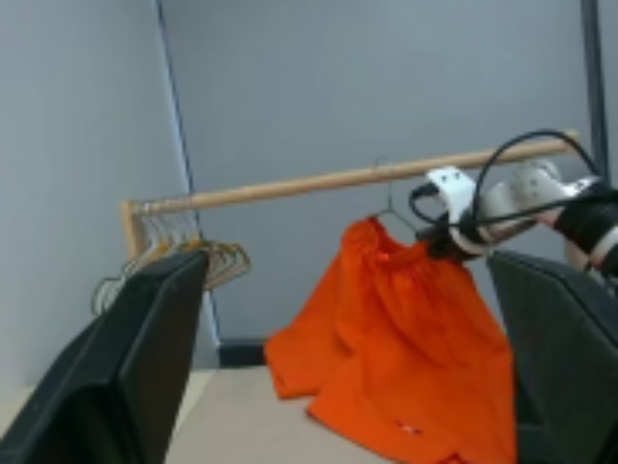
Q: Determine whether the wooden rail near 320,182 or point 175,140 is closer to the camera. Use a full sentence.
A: Between the wooden rail near 320,182 and point 175,140, the lens is nearest to the wooden rail near 320,182.
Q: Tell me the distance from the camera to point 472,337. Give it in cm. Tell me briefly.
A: Point 472,337 lies at roughly 52.9 cm from the camera.
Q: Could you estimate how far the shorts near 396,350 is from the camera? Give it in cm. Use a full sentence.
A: The distance from the camera to the shorts near 396,350 is 57.3 cm.
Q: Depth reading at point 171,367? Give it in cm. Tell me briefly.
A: Looking through the camera, point 171,367 is about 7.6 cm away.
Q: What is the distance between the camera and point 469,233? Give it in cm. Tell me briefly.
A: The distance between the lens and point 469,233 is 46.2 cm.
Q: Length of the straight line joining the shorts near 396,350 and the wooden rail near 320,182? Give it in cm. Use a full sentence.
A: From the shorts near 396,350 to the wooden rail near 320,182 it is 26.4 cm.
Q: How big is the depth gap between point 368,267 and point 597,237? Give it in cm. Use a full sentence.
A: How much farther point 368,267 is than point 597,237 from the camera: 24.8 cm.
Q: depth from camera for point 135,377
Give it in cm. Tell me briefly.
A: The range from the camera to point 135,377 is 6.4 cm.
